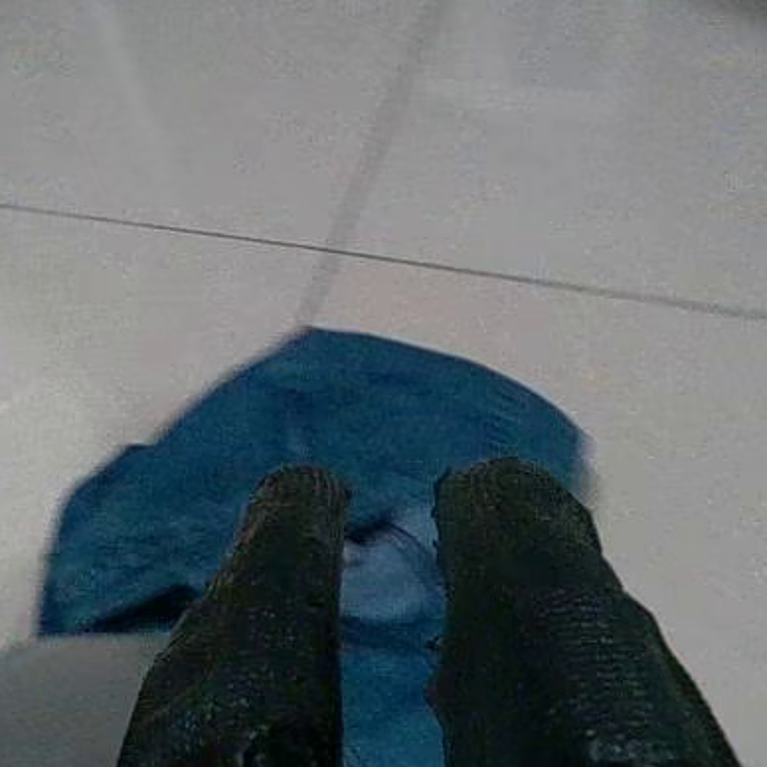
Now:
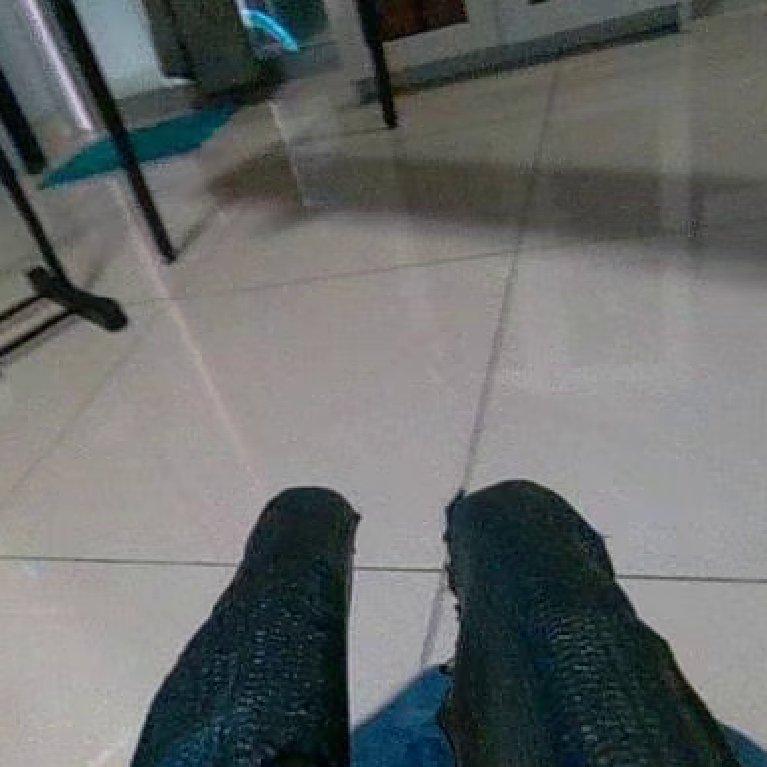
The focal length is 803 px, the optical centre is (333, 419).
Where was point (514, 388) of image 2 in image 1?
[436, 83]
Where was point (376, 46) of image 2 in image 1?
out of view
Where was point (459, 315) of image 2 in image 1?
out of view
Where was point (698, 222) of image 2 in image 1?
out of view
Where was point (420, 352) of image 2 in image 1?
[345, 27]
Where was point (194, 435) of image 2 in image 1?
[91, 83]
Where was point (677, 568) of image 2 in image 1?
[548, 281]
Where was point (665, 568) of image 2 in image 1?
[537, 280]
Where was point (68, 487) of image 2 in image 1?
out of view
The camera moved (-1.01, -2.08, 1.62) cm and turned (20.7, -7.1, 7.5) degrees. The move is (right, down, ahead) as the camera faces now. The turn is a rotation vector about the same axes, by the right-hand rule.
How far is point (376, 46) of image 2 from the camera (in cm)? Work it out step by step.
In image 1: out of view, so can't triangulate
Depth ≈ 157.0 cm
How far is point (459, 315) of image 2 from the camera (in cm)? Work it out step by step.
In image 1: out of view, so can't triangulate
Depth ≈ 100.0 cm
